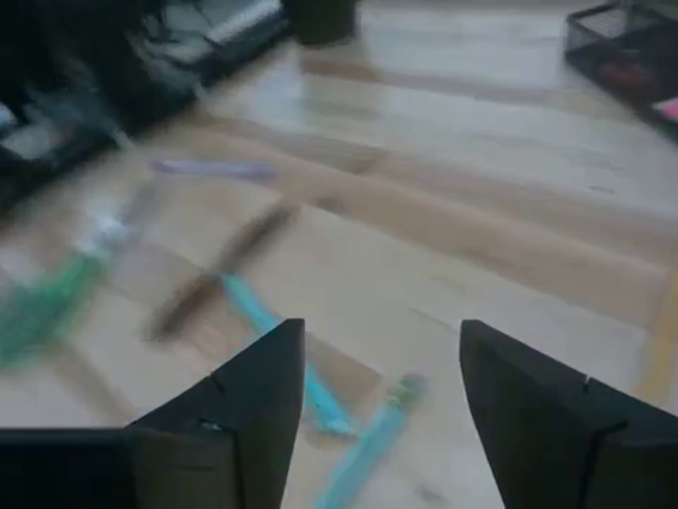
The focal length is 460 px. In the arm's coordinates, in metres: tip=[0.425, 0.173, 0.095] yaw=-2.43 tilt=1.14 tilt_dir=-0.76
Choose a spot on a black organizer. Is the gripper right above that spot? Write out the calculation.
Black organizer: at (657, 54)
Spot straight below the gripper: (422, 491)
Gap right in the image ≈ 0.212 m
Gap up in the image ≈ 0.283 m
Image right, in the arm's axes = (cos(yaw), sin(yaw)) = (cos(-2.43), sin(-2.43)) = (-0.757, -0.653)
Image up, in the arm's axes = (-sin(yaw), cos(yaw)) = (0.653, -0.757)
Move = gap right × image right + gap up × image up = 0.212 × (-0.757, -0.653) + 0.283 × (0.653, -0.757) = (0.024, -0.353) m
New position = tip + move = (0.425, 0.173) + (0.024, -0.353) = (0.449, -0.180) m
Length of the move = √(0.024² + (-0.353)²) = 0.354 m
Lined up (within 0.02 m)? 0.354 ≥ 0.02, so no
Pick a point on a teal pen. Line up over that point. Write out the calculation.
Teal pen: at (334, 422)
Spot straight below the gripper: (422, 491)
Gap right in the image ≈ -0.038 m
Gap up in the image ≈ 0.033 m
Image right, in the arm's axes = (cos(yaw), sin(yaw)) = (cos(-2.43), sin(-2.43)) = (-0.757, -0.653)
Image up, in the arm's axes = (-sin(yaw), cos(yaw)) = (0.653, -0.757)
Move = gap right × image right + gap up × image up = -0.038 × (-0.757, -0.653) + 0.033 × (0.653, -0.757) = (0.050, 0.000) m
New position = tip + move = (0.425, 0.173) + (0.050, 0.000) = (0.475, 0.173) m
Length of the move = √(0.050² + 0.000²) = 0.050 m
Lined up already (within 0.02 m)? 0.050 ≥ 0.02, so no
